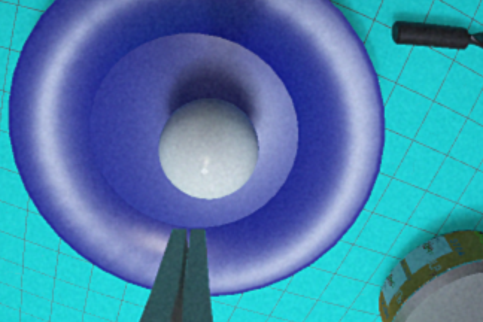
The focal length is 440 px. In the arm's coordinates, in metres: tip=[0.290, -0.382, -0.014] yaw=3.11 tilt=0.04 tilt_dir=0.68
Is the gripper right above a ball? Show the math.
Ball: at (209, 148)
Spot straight below the gripper: (202, 182)
Offset right in the picture: about 0.003 m
Offset up in the picture: about 0.013 m
Picture right, in the arm's axes = (cos(yaw), sin(yaw)) = (cos(3.11), sin(3.11)) = (-1.000, 0.032)
Picture up, in the arm's axes = (-sin(yaw), cos(yaw)) = (-0.032, -1.000)
Move = offset right * picture right + offset up * picture up = 0.003 * (-1.000, 0.032) + 0.013 * (-0.032, -1.000) = (-0.003, -0.013) m
New position = tip + move = (0.290, -0.382) + (-0.003, -0.013) = (0.287, -0.395) m
Distance to move = sqrt((-0.003)^2 + (-0.013)^2) = 0.013 m
Lined up (within 0.02 m)? 0.013 < 0.02, so yes
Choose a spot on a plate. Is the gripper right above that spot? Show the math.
Plate: at (175, 55)
Spot straight below the gripper: (202, 182)
Offset right in the picture: about -0.014 m
Offset up in the picture: about 0.038 m
Picture right, in the arm's axes = (cos(yaw), sin(yaw)) = (cos(3.11), sin(3.11)) = (-1.000, 0.032)
Picture up, in the arm's axes = (-sin(yaw), cos(yaw)) = (-0.032, -1.000)
Move = offset right * picture right + offset up * picture up = -0.014 * (-1.000, 0.032) + 0.038 * (-0.032, -1.000) = (0.013, -0.038) m
New position = tip + move = (0.290, -0.382) + (0.013, -0.038) = (0.303, -0.420) m
Distance to move = sqrt(0.013^2 + (-0.038)^2) = 0.040 m
Lined up (within 0.02 m)? 0.040 >= 0.02, so no
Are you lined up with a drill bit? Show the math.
Drill bit: at (461, 39)
Spot straight below the gripper: (202, 182)
Offset right in the picture: about 0.105 m
Offset up in the picture: about 0.053 m
Picture right, in the arm's axes = (cos(yaw), sin(yaw)) = (cos(3.11), sin(3.11)) = (-1.000, 0.032)
Picture up, in the arm's axes = (-sin(yaw), cos(yaw)) = (-0.032, -1.000)
Move = offset right * picture right + offset up * picture up = 0.105 * (-1.000, 0.032) + 0.053 * (-0.032, -1.000) = (-0.107, -0.050) m
New position = tip + move = (0.290, -0.382) + (-0.107, -0.050) = (0.183, -0.432) m
Distance to move = sqrt((-0.107)^2 + (-0.050)^2) = 0.118 m
Lined up (within 0.02 m)? 0.118 >= 0.02, so no
